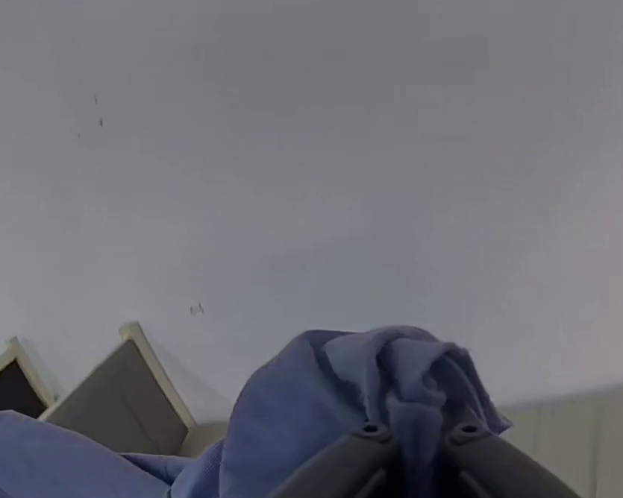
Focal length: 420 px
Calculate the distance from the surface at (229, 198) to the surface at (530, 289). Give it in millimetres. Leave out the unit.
689
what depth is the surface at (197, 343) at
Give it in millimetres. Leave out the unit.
1185
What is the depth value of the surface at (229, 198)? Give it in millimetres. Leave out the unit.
956
